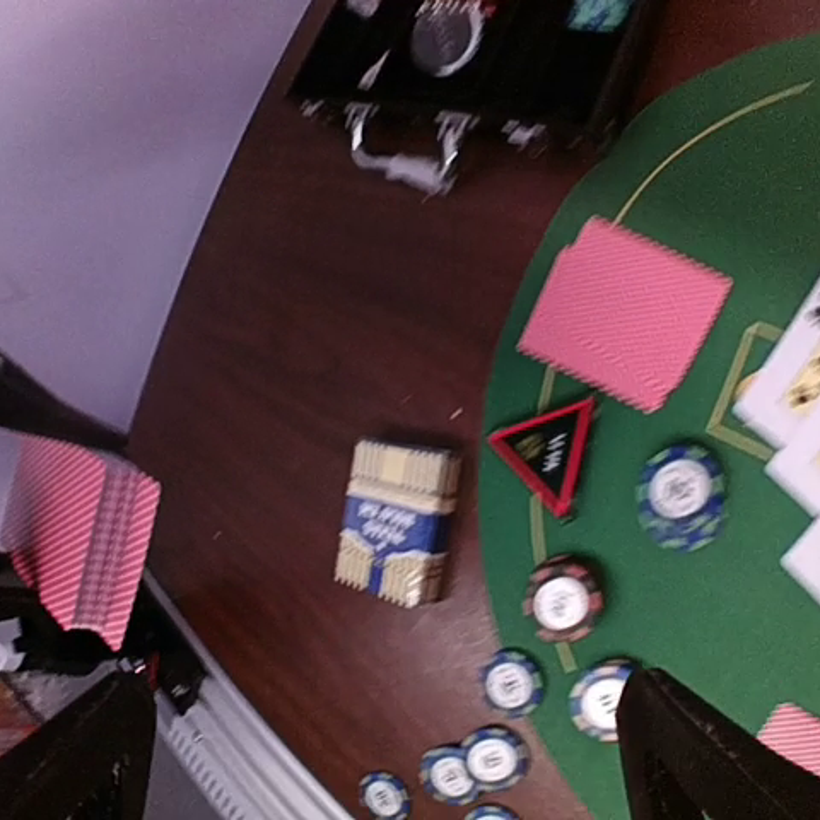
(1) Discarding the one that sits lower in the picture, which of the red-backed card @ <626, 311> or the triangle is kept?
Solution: the red-backed card
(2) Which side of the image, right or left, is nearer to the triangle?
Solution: right
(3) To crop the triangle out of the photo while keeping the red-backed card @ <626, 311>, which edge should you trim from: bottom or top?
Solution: bottom
